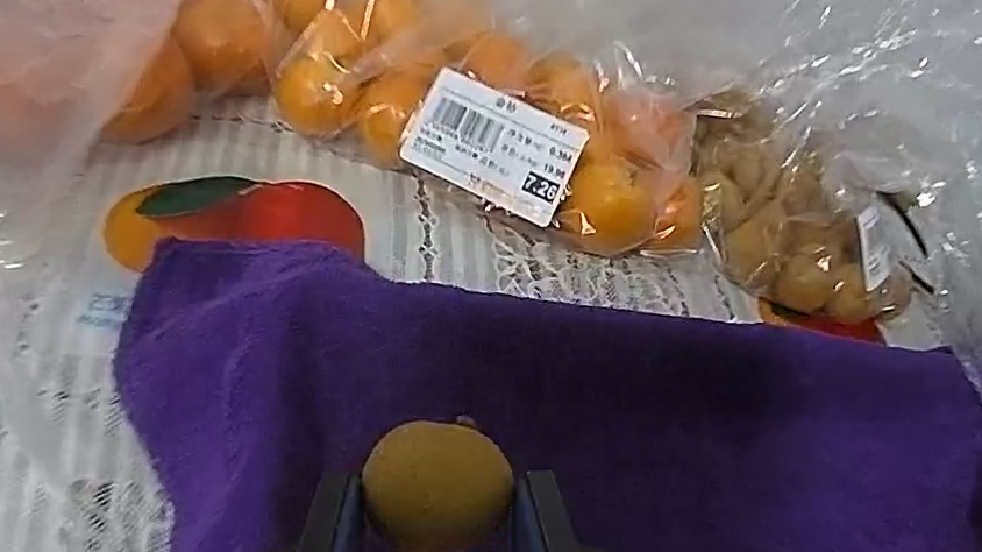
From the camera, how far is the purple cloth? I need it in centimetres. 21.2 centimeters
In this image, is the small greenish-brown fruit narrower than 5.5 centimeters? yes
The small greenish-brown fruit at column 436, row 488 and the purple cloth at column 681, row 412: distance? I need it in centimetres. 12.4 centimeters
